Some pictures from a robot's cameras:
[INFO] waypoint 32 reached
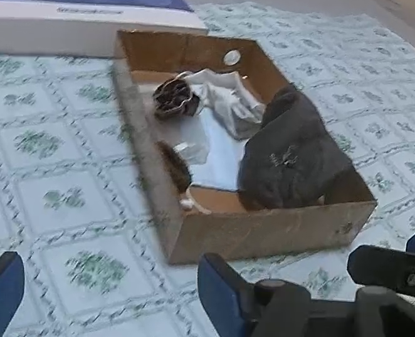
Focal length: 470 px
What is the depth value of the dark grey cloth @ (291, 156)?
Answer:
49.1 centimetres
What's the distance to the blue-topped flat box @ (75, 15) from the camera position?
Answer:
61.6 centimetres
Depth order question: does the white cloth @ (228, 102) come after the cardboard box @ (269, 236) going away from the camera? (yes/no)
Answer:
yes
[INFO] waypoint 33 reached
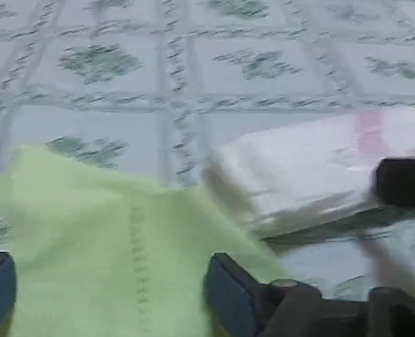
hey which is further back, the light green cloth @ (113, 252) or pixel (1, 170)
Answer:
pixel (1, 170)
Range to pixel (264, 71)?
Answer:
28.4 centimetres
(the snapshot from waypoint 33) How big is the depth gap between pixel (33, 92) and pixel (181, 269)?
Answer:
8.2 centimetres
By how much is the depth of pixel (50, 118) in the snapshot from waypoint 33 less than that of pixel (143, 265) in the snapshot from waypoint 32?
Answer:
16.9 centimetres
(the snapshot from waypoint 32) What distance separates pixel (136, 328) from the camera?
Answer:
35.1 centimetres
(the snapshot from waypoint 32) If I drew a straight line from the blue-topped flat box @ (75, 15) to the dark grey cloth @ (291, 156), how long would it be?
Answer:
36.2 centimetres
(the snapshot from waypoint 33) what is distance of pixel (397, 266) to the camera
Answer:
18.4 centimetres
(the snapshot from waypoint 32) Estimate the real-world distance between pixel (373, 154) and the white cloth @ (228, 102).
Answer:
24.0 centimetres
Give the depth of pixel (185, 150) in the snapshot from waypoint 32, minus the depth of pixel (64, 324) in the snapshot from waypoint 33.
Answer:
36.4 centimetres
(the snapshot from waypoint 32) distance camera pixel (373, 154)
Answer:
65.9 centimetres
